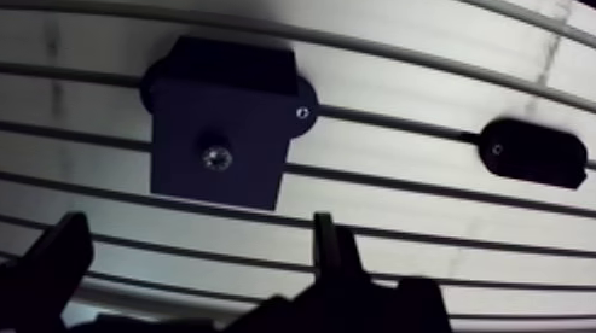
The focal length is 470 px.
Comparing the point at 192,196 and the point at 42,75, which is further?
the point at 42,75

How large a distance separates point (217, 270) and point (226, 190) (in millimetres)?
157

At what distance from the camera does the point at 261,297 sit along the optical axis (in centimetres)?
41.5

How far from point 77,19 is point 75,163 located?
11.6 centimetres

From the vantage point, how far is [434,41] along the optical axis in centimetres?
28.7

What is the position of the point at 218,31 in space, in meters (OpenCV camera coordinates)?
(-0.050, -0.085, 0.281)

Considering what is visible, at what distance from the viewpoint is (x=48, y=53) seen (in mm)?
280

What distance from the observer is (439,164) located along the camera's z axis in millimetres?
341

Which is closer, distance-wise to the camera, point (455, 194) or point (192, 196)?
point (192, 196)

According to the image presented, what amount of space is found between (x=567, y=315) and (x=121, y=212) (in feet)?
1.655

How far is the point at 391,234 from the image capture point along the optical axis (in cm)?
38.2

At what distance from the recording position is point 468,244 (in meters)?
0.392

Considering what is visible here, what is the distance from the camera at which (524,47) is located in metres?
0.289

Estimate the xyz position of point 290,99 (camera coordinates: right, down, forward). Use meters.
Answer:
(-0.004, -0.034, 0.232)

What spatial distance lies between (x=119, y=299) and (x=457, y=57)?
365mm

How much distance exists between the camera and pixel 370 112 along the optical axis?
325mm

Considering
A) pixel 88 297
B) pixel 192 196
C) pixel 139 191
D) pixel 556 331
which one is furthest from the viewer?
pixel 556 331

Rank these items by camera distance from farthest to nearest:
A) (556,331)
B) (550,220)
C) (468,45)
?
(556,331)
(550,220)
(468,45)

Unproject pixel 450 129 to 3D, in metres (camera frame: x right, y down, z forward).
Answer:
(0.114, -0.028, 0.333)

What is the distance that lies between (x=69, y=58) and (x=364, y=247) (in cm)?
27.5

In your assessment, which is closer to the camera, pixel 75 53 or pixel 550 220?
pixel 75 53

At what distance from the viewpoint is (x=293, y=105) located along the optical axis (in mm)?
234

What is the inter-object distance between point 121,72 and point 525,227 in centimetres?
35.6
